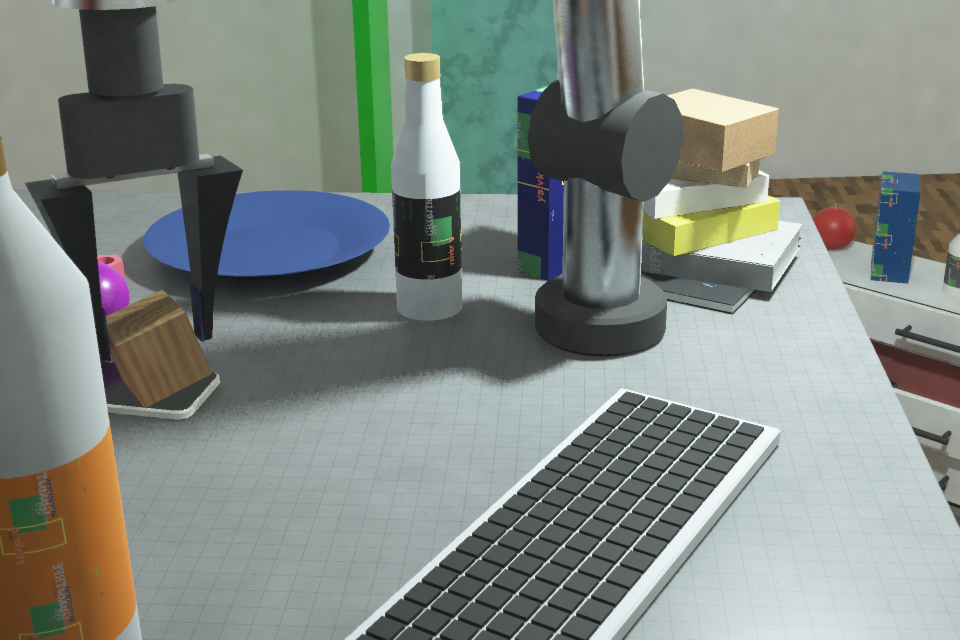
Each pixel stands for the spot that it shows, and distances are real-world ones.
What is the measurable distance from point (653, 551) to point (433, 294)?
41.4 cm

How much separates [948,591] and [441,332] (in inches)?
19.58

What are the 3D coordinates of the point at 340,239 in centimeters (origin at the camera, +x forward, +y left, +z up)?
(133.4, 14.4, 8.3)

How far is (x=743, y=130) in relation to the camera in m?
1.167

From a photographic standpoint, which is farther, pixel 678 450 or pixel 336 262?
pixel 336 262

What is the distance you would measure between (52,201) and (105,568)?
0.197m

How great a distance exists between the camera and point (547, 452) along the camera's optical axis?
94.7cm

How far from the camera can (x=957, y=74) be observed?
4.112 meters

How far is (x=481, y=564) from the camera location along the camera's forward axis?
2.598 ft

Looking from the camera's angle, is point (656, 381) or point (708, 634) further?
point (656, 381)

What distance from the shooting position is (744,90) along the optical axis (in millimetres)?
4091

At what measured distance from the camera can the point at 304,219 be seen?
138.4cm

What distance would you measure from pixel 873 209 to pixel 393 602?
3.456m

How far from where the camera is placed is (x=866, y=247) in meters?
2.372

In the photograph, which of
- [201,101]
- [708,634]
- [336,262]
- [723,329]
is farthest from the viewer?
[201,101]

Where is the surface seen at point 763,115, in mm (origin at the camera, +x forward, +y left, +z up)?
(1180, -259, 187)

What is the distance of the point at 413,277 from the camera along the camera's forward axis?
114.6 cm
